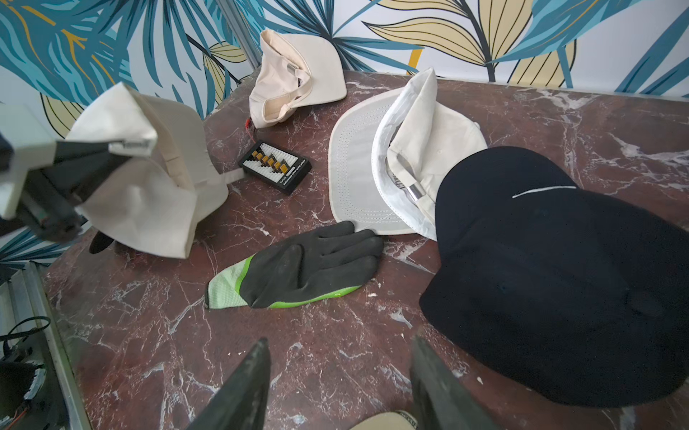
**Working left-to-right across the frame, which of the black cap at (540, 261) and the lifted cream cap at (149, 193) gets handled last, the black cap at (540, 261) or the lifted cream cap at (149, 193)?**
the black cap

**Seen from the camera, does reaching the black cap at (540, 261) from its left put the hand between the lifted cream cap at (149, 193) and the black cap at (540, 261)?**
yes

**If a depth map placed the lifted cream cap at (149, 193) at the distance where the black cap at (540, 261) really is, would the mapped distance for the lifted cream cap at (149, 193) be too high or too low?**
too low

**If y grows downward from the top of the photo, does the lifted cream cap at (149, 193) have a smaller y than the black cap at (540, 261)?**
yes

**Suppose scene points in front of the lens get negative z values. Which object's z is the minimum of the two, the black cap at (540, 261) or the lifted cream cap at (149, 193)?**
the lifted cream cap

